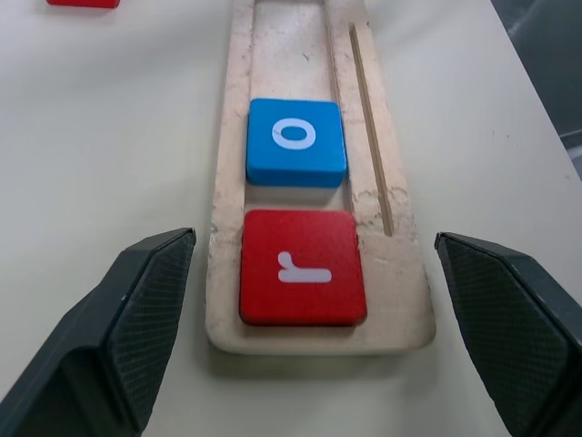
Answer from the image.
[request] Can you estimate how far the spot at [506, 371] is from the spot at [273, 411] in millimeters? A rough figure will do. Just the number.
[reply] 53
[request] Pick the farther one: the spot at [506, 371] or the spot at [356, 76].
[reply] spot at [356, 76]
[request] Please determine whether the spot at [396, 146] is closer to the camera than the spot at [314, 277]. True or false?
[reply] False.
[request] How far from the camera would you say the spot at [243, 157] is in millimeters? A rough figure will do. Just the number.
[reply] 110
[request] How far from the camera would you say the spot at [273, 411] is in millimeters? A rough figure will do. Just the number.
[reply] 86
[request] Depth of the spot at [456, 336] from the viewer in millimeters? A rough figure will do. Just the number.
[reply] 98
[request] How far is the spot at [314, 277] away from the spot at [396, 146] in millimeters? A rough figure will do. Just the number.
[reply] 57
[request] Distance of the spot at [243, 157] relative to the spot at [456, 336] in millimeters? A rough figure will do. Just the number.
[reply] 81
